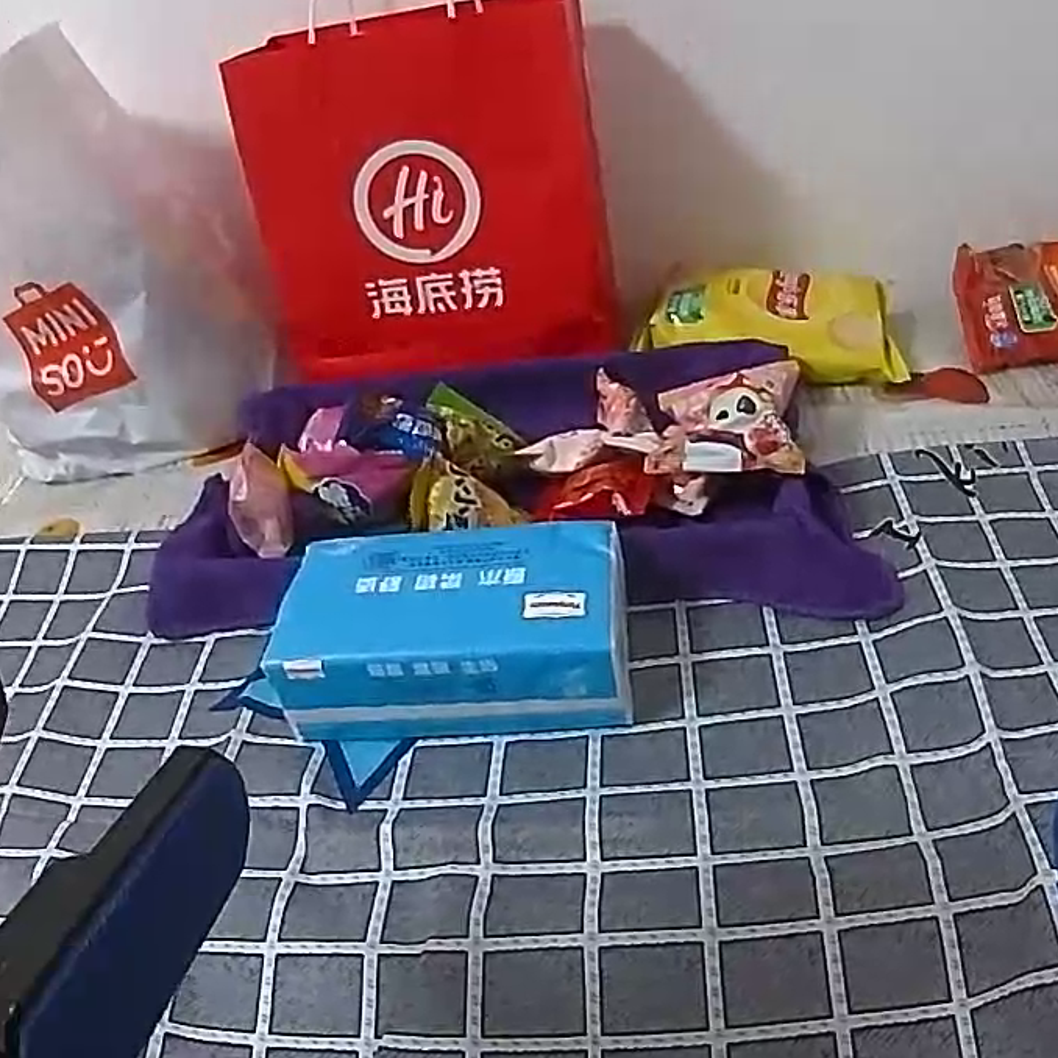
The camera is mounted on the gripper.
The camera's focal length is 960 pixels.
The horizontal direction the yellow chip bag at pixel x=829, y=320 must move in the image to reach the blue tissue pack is left.
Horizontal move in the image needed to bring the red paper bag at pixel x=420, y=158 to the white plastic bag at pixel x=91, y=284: left.
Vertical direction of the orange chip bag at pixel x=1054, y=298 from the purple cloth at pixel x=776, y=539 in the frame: up
